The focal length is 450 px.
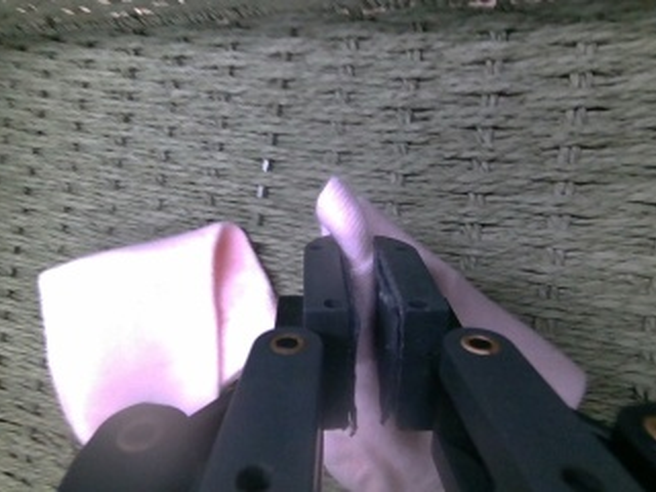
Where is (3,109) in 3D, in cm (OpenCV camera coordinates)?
(-16.7, -7.0, 22.2)

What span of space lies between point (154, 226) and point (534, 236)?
14.4 cm

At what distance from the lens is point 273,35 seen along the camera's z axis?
0.569 feet

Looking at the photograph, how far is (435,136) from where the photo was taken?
0.150m

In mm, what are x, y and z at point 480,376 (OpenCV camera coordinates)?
(21, 18, 62)

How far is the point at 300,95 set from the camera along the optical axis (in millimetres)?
168

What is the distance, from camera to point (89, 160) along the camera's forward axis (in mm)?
200

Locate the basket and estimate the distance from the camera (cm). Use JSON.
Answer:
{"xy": [540, 124], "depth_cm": 14.0}

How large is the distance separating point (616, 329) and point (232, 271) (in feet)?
0.400

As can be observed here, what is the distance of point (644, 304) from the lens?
0.127 metres

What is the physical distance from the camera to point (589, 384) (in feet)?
0.427

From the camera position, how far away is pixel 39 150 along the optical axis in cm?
21.2

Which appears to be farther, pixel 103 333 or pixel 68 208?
pixel 68 208

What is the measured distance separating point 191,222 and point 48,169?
88 mm

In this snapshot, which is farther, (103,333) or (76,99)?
(76,99)

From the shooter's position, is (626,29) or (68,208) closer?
(626,29)

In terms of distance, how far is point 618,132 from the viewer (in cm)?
13.2

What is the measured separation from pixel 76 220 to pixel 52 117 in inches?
2.14
